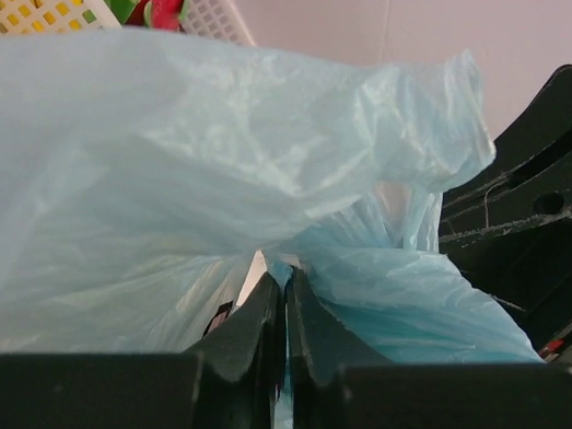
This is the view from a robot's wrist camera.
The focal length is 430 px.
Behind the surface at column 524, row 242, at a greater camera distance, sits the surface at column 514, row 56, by 331 millimeters.
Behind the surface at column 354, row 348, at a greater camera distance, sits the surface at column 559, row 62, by 399 millimeters.
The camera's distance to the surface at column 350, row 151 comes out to 116 millimeters.
